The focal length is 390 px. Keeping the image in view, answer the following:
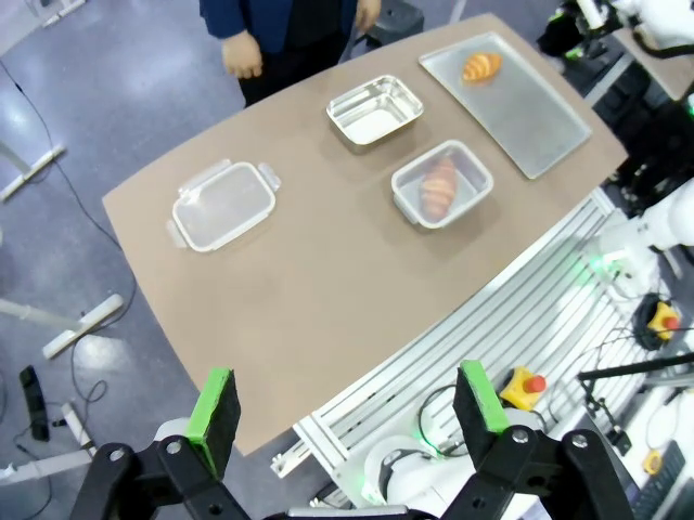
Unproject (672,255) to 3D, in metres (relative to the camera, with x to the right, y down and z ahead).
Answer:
(2.040, -0.068, 1.858)

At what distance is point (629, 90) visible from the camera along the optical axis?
1766 mm

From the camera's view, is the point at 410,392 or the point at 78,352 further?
the point at 78,352

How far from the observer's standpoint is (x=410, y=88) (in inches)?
33.66

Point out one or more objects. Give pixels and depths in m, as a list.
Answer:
- tabletop (324, 282): 0.708 m

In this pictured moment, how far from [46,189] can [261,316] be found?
5.857 ft

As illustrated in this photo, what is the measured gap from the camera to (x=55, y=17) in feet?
6.46

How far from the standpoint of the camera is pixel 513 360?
83.5 cm

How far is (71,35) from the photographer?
193.7 cm

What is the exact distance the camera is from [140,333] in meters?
1.49

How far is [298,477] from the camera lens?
1.40m

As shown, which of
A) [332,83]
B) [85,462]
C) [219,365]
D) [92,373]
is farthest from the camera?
[92,373]

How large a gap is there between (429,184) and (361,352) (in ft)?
1.14

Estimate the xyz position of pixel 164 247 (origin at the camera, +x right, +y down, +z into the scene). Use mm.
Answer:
(-351, -35, 702)

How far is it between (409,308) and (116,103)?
2.01m

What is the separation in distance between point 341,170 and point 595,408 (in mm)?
822

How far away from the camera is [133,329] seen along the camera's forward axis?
1492 mm

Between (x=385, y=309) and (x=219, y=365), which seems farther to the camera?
(x=385, y=309)
